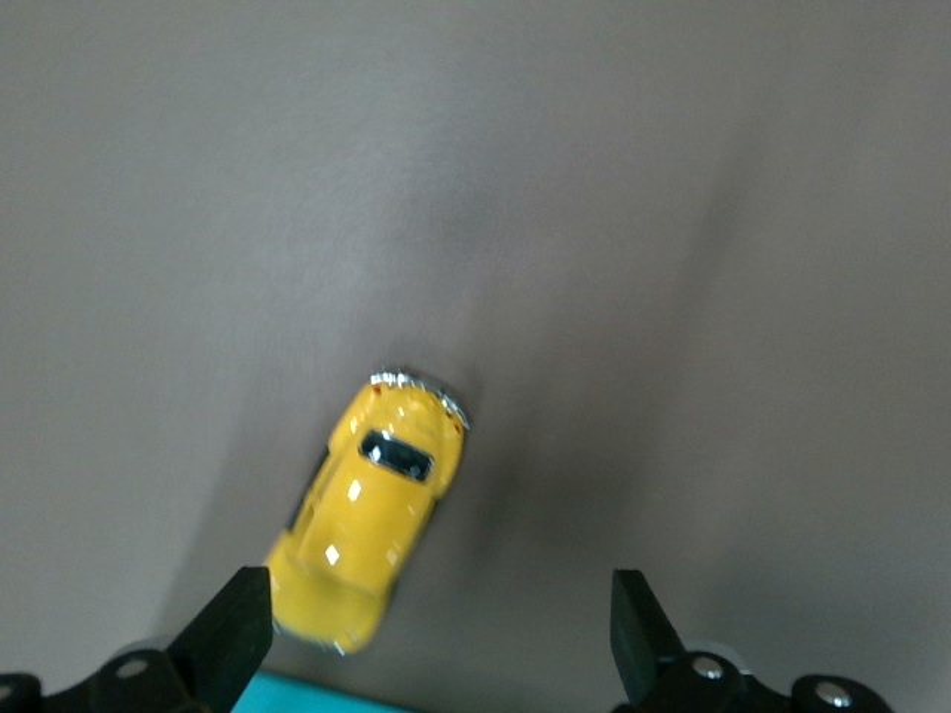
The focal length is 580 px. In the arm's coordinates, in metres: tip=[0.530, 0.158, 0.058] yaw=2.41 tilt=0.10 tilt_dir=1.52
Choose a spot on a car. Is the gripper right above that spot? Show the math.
Car: pixel (367, 508)
Where the gripper would land: (443, 505)
Offset right in the picture ≈ -0.023 m
Offset up in the picture ≈ 0.015 m
Picture right, in the arm's axes = (cos(yaw), sin(yaw)) = (cos(2.41), sin(2.41)) = (-0.744, 0.668)
Picture up, in the arm's axes = (-sin(yaw), cos(yaw)) = (-0.668, -0.744)
Move = offset right × picture right + offset up × picture up = -0.023 × (-0.744, 0.668) + 0.015 × (-0.668, -0.744) = (0.007, -0.027) m
New position = tip + move = (0.530, 0.158) + (0.007, -0.027) = (0.537, 0.131) m
Distance to move = √(0.007² + (-0.027)²) = 0.028 m
Lined up (within 0.02 m)? 0.028 ≥ 0.02, so no
